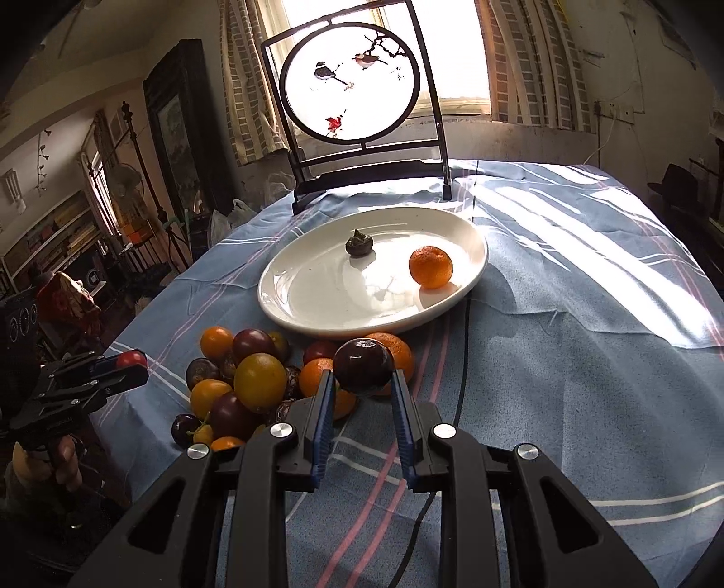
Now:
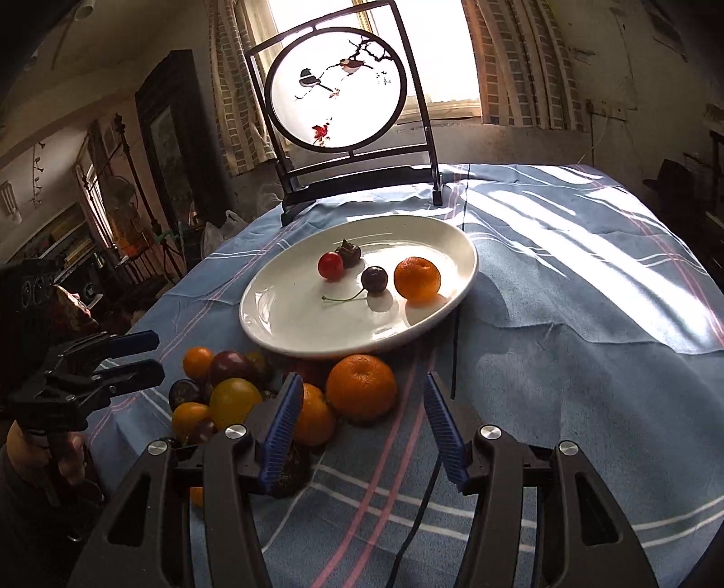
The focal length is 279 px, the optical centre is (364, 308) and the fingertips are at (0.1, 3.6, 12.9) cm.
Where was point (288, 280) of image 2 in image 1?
[304, 265]
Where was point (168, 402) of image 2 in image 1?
[184, 381]
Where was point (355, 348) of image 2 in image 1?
[374, 328]
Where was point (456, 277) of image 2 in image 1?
[467, 266]
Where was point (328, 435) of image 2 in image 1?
[348, 409]
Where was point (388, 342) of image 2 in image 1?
[404, 323]
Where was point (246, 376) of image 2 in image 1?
[269, 351]
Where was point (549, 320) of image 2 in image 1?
[553, 308]
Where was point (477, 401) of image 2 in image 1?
[488, 378]
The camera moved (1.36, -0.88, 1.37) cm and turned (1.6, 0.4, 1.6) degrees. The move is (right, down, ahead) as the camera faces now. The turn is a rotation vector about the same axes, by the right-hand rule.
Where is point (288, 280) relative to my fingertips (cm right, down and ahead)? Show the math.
Same point in image 1: (304, 265)
Lens distortion: small
With the camera's turn undone = (304, 265) rotated by (-1.6, -0.4, -1.6) degrees = (301, 275)
Disparity in x = 301 − 288 = 13 px
Pixels from centre = 301 − 364 = -63 px
Depth = (focal length × move right − pixels from centre × move ahead) / disparity = (279 × 1.36 − (-63) × 1.37) / 13 = (379.44 − (-86.31)) / 13 = 465.75 / 13 = 35.8 cm
Right of the camera = (x − centre x) × depth / focal length = (288 − 364) × 35.8 / 279 = -9.8 cm
Down from the camera = (y − centre y) × depth / focal length = (280 − 308) × 35.8 / 279 = -3.6 cm
Offset = (right, down, depth) − fingertips = (-9.8, -3.6, 35.8) − (0.1, 3.6, 12.9) = (-9.9, -7.2, 22.9) cm
Between the fingers? no
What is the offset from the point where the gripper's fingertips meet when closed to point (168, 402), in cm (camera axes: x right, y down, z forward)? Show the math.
Same point in image 1: (184, 381)
Lens distortion: too large to triangulate
Depth ≈ 23.6 cm
Right of the camera ≈ -21.4 cm
Down from the camera ≈ 10.3 cm
Offset = (right, down, depth) − fingertips = (-21.4, 10.3, 23.6) − (0.1, 3.6, 12.9) = (-21.5, 6.7, 10.7) cm
Between the fingers? no
